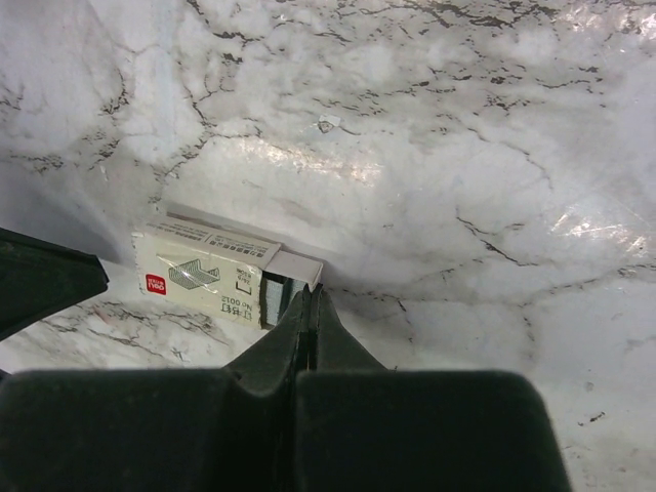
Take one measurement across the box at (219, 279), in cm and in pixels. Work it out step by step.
Actual size ≈ 3.5 cm
Edges: (210, 315), (232, 231)
Size in the image = √((232 - 210)² + (315 - 231)²) = 87 px
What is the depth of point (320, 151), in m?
0.13
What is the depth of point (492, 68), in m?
0.11
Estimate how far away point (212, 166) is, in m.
0.15
